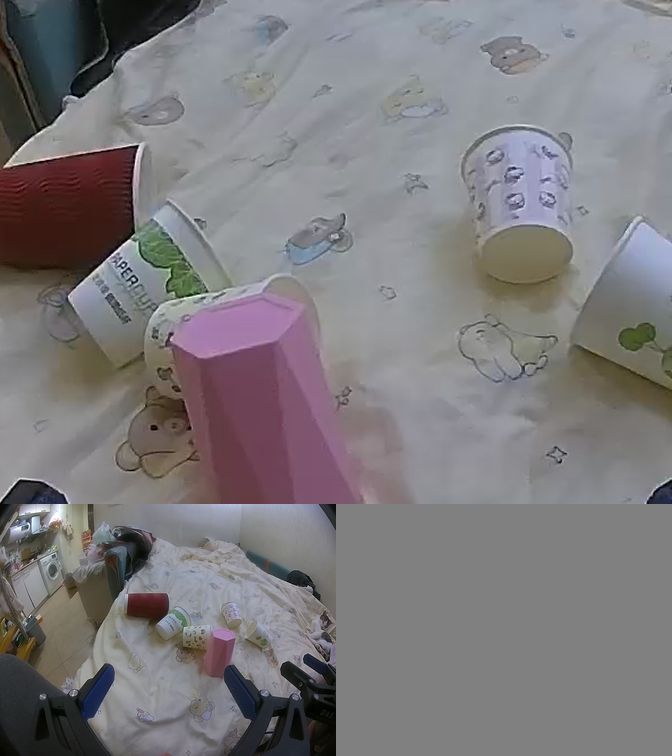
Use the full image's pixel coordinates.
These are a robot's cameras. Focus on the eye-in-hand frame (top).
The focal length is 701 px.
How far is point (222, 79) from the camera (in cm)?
62.4
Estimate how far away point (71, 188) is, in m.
0.406
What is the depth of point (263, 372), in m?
0.241
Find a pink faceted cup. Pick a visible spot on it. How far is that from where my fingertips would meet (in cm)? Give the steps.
Where the fingertips would meet: pixel (361, 481), depth ≈ 12.9 cm
Pink faceted cup: pixel (272, 431), depth ≈ 24.6 cm
Ahead = object depth − fingertip depth = 24.6 − 12.9 = 11.7 cm
Right of the fingertips ≈ -3.1 cm
Down from the fingertips ≈ 1.5 cm
Straight-line distance = √(ahead² + right² + down²) = √(11.7² + (-3.1)² + 1.5²) = 12.2 cm
